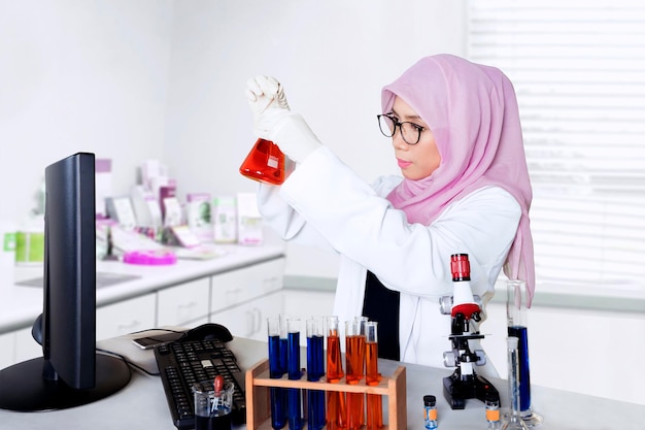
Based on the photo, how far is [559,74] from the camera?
3.02 meters

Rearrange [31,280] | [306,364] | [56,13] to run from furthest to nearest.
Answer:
[56,13] → [31,280] → [306,364]

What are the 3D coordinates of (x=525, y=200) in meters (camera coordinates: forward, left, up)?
(1.61, -0.47, 0.03)

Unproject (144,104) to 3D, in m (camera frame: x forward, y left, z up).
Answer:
(3.38, 0.86, 0.54)

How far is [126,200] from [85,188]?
217 centimetres

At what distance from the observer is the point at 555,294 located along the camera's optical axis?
2.97m

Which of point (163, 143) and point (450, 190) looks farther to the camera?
point (163, 143)

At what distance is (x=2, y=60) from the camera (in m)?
2.49

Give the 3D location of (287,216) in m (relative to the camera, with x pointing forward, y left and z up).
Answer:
(1.79, 0.09, 0.00)

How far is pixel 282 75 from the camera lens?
3.34 metres

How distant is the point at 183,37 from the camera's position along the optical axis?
138 inches

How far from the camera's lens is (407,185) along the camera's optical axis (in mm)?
1765

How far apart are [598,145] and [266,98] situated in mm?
2016

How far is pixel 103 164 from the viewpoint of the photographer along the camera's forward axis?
10.0 feet

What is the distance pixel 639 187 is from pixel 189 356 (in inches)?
92.0

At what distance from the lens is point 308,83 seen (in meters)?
3.31

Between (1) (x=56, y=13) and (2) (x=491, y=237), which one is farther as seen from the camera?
(1) (x=56, y=13)

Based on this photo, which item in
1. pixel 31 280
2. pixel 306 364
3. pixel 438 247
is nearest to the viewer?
pixel 306 364

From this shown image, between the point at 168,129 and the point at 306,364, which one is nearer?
the point at 306,364

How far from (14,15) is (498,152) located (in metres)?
1.88

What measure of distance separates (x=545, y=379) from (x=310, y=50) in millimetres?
1832

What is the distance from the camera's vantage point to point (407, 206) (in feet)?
5.61

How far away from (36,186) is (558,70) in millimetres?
2219
